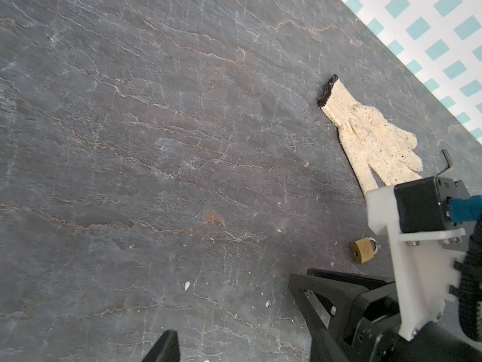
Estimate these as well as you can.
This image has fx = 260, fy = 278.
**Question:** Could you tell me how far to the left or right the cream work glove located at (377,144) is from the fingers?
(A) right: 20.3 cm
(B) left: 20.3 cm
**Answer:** A

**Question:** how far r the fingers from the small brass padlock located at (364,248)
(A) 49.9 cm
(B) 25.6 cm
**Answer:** B

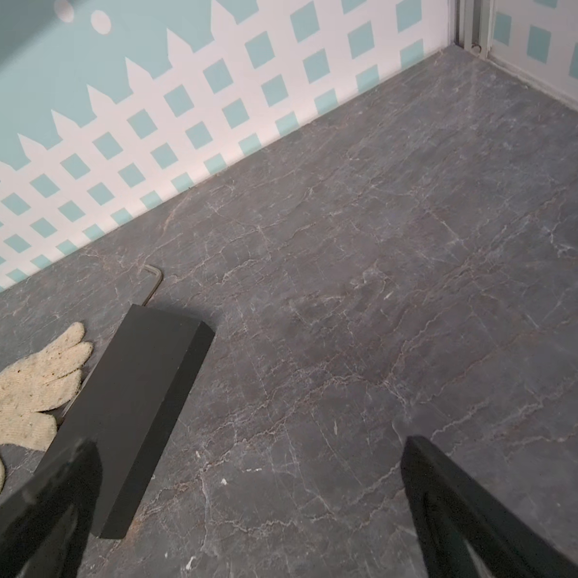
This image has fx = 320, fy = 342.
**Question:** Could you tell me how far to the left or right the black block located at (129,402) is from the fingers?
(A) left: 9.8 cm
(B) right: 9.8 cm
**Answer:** A

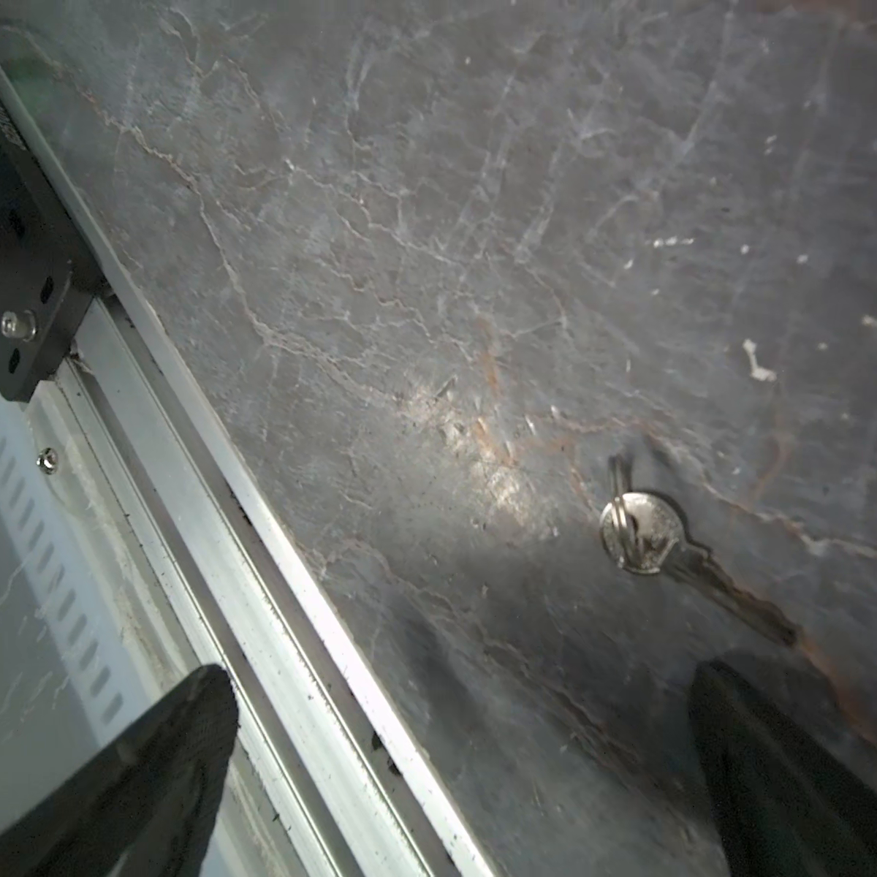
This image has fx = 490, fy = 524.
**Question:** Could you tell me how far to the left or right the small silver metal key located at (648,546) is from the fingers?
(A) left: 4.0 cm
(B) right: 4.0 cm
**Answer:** B

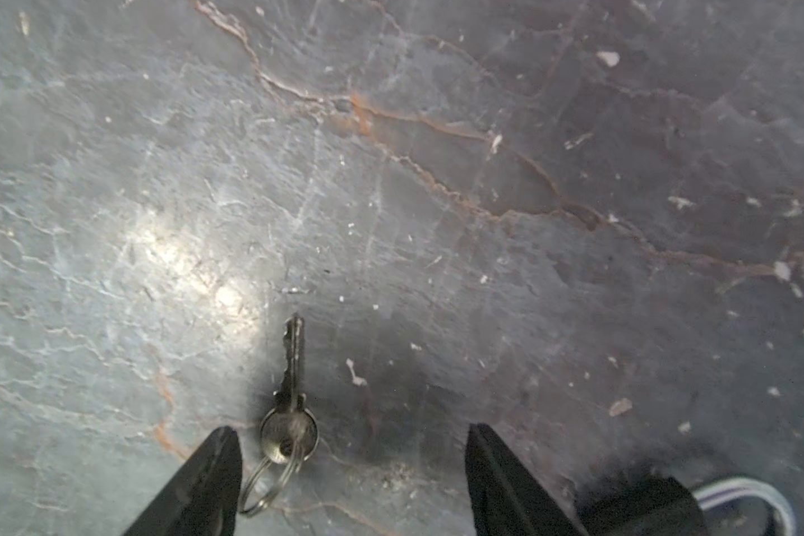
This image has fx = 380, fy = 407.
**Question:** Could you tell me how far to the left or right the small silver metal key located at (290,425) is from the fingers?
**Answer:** left: 1.7 cm

